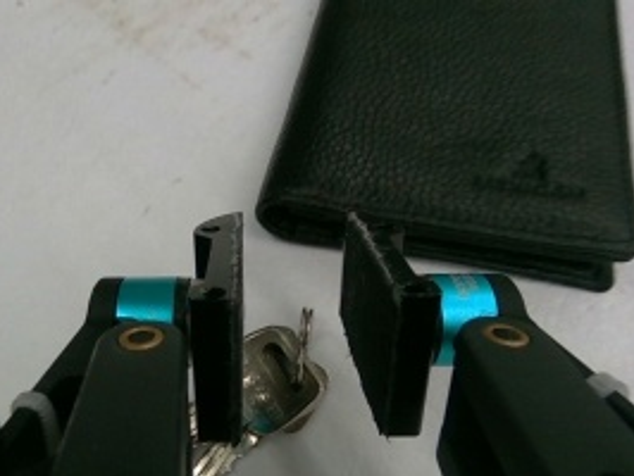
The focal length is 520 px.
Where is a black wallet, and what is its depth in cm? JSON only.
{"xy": [454, 136], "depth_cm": 13.9}
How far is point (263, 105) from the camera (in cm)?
17.8
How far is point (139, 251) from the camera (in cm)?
15.7
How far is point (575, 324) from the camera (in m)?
0.129
